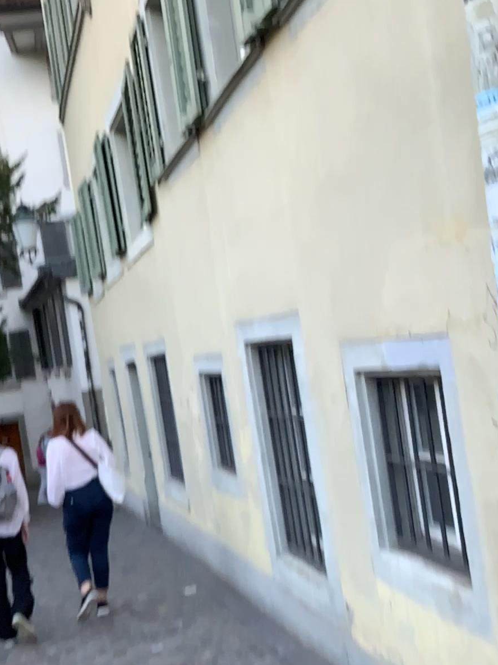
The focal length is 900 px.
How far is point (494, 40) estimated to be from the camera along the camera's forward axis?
237cm

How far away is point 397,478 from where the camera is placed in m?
3.80

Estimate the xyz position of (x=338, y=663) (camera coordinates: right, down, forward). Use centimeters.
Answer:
(45, 165, 444)

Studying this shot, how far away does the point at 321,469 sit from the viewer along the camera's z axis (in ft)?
14.5

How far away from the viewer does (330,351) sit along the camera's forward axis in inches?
161

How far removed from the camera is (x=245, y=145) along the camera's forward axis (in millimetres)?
4872

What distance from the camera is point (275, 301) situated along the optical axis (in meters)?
4.77

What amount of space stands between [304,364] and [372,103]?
152 centimetres

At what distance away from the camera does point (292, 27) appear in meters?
3.97

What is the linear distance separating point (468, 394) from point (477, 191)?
2.13 feet

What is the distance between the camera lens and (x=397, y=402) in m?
3.68

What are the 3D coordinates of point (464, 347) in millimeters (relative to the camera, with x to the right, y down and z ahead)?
(682, 50, 2905)

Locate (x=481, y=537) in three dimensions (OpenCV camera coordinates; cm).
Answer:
(76, 67, 298)

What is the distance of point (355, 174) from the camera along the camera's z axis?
3528 millimetres
